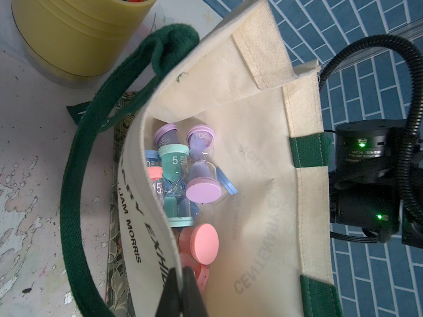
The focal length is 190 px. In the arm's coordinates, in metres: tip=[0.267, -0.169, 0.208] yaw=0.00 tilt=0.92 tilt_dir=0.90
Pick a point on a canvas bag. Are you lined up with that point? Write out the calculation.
Canvas bag: pixel (255, 184)
Spot straight below the gripper: (84, 222)
Gap right in the picture ~ 0.179 m
Gap up in the picture ~ 0.044 m
Picture right, in the arm's axes = (cos(yaw), sin(yaw)) = (cos(0.00), sin(0.00)) = (1.000, 0.000)
Picture up, in the arm's axes = (-sin(yaw), cos(yaw)) = (0.000, 1.000)
Move = gap right * picture right + gap up * picture up = 0.179 * (1.000, 0.000) + 0.044 * (0.000, 1.000) = (0.179, 0.044) m
Goal = tip + move = (0.267, -0.169) + (0.179, 0.044) = (0.446, -0.125) m
Length of the move = sqrt(0.179**2 + 0.044**2) = 0.184 m
Lined up (within 0.02 m)? 0.184 >= 0.02, so no
